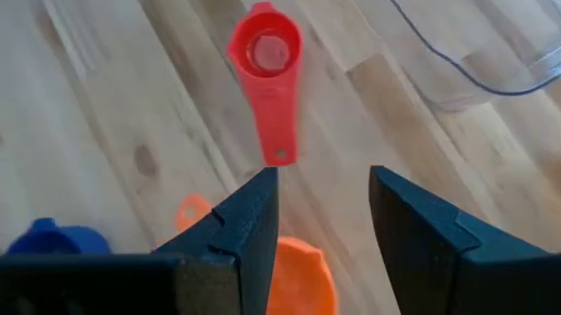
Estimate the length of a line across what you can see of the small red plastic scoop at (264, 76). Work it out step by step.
Physical size ≈ 13.7 cm
Edge pixels: (264, 2), (264, 161)
Size in pixels = 161 - 2 = 159 px
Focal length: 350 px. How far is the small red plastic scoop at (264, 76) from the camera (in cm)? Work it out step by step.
Depth = focal length · physical size / size in pixels = 350 · 13.7 / 159 = 30.2 cm
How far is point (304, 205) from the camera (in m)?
0.304
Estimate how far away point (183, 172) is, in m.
0.320
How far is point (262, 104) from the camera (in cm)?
30.1
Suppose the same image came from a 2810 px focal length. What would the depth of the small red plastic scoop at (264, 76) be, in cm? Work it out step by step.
Depth = focal length · physical size / size in pixels = 2810 · 13.7 / 159 = 242.1 cm
